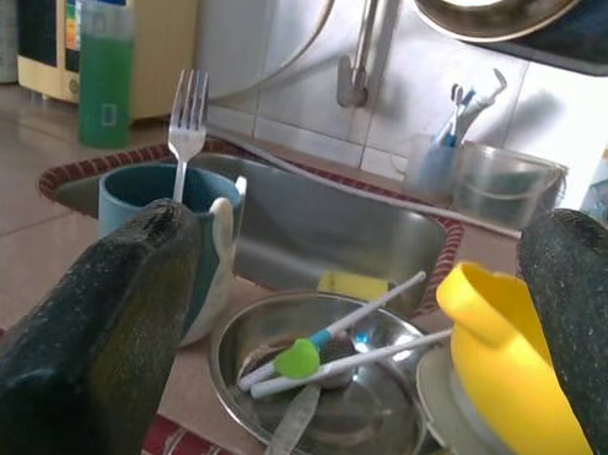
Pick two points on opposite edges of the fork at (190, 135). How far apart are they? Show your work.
Actual size ≈ 2.4 cm
Edge pixels: (168, 134), (205, 136)
Size in the image = √((205 - 168)² + (136 - 134)²) = 37 px
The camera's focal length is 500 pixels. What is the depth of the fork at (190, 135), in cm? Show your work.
Distance = focal length · actual size / size in the image = 500 · 2.4 / 37 = 32.4 cm
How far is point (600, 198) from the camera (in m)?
0.560
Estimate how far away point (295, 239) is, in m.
0.731
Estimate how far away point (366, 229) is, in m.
0.681
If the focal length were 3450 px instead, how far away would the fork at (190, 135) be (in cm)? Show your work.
Distance = focal length · actual size / size in the image = 3450 · 2.4 / 37 = 223.8 cm
